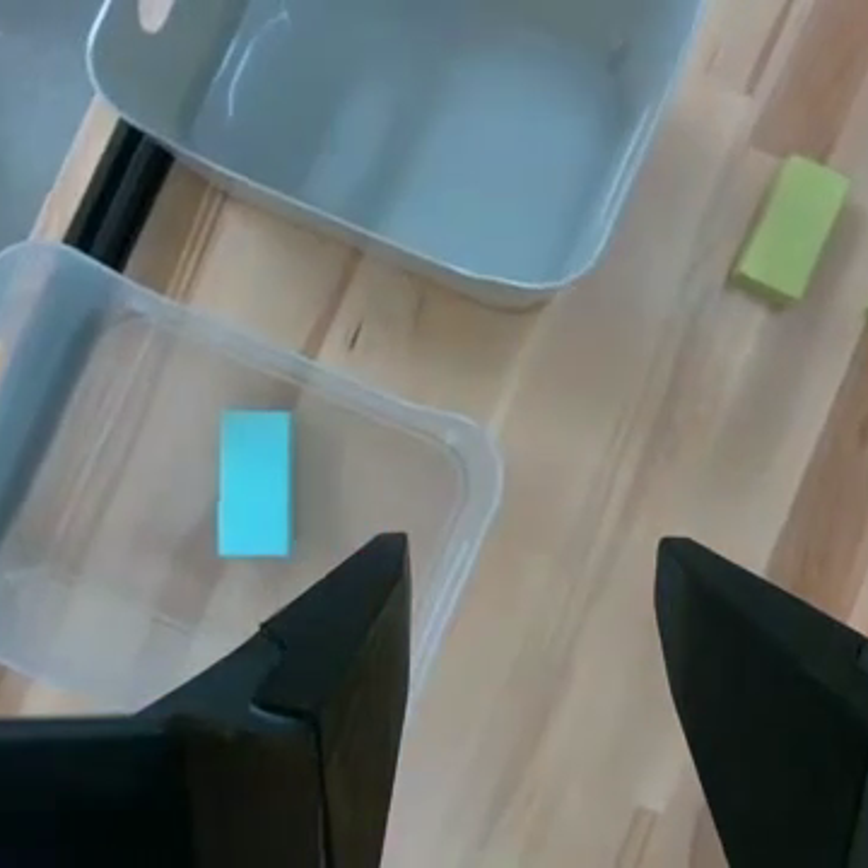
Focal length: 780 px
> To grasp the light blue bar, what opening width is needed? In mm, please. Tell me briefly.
The real width of the light blue bar is roughly 29 mm.
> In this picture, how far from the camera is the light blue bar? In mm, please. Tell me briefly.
The z-distance from the camera to the light blue bar is 322 mm.
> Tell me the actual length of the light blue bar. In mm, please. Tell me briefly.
The span of the light blue bar along its longest direction is 59 mm.
